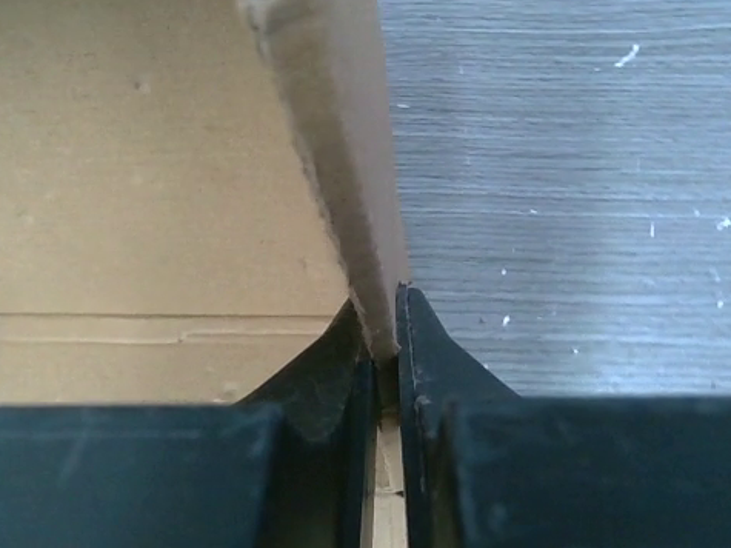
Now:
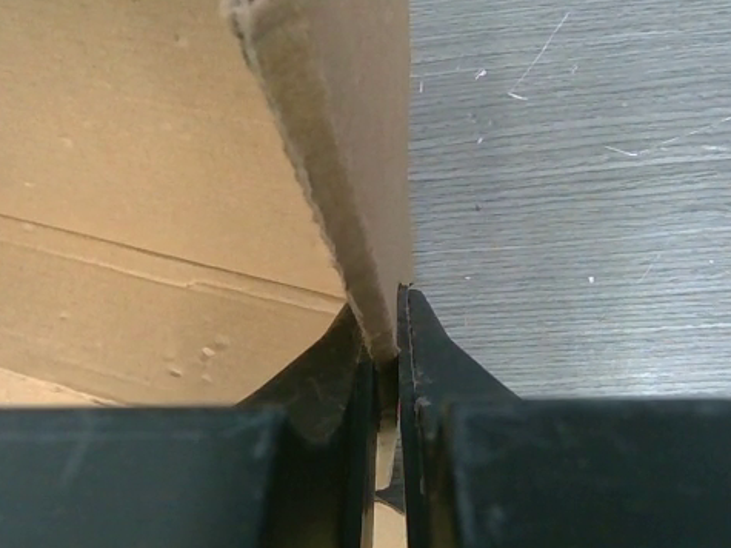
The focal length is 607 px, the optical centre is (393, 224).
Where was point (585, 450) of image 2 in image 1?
on the gripper
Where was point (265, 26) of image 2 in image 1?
moved
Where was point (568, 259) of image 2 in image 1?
out of view
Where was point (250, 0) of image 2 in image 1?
moved
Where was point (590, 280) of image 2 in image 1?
out of view
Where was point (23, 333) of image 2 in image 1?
hidden
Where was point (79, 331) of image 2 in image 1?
hidden
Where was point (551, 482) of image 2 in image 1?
on the gripper
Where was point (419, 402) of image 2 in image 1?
on the gripper
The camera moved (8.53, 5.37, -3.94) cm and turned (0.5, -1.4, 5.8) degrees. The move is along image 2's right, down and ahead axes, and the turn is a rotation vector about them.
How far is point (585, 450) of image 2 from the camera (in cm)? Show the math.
Same point in image 1: it moves with the camera, so can't triangulate
Depth by eye ≈ 3.3 cm
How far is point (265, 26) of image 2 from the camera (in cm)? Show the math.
Same point in image 1: it moved, so can't triangulate
Depth by eye ≈ 6.0 cm
